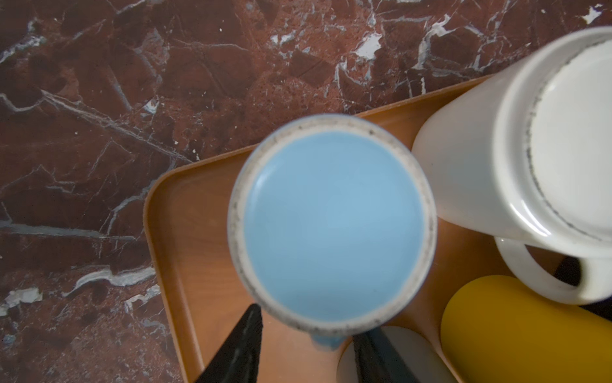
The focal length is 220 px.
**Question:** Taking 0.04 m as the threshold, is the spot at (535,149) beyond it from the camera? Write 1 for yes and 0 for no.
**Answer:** 1

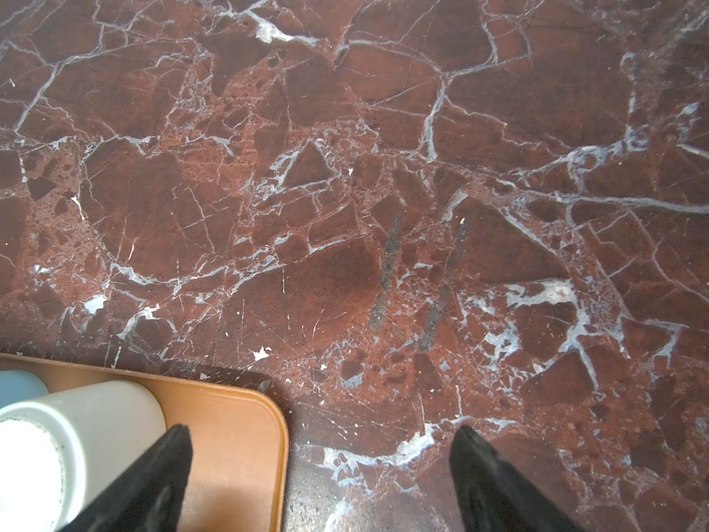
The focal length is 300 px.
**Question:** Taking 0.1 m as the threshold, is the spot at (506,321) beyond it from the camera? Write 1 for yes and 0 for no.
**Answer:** 1

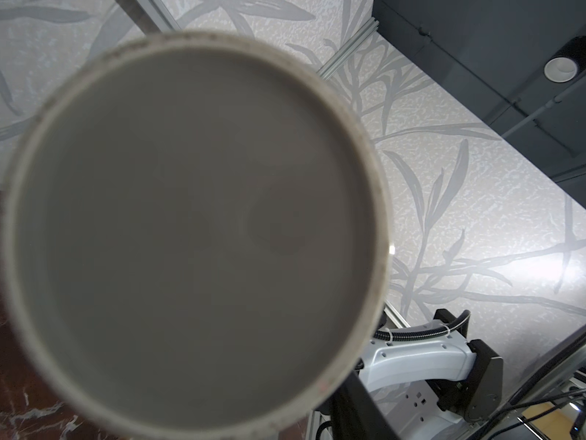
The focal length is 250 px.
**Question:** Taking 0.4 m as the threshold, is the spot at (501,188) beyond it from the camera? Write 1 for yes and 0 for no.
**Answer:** 1

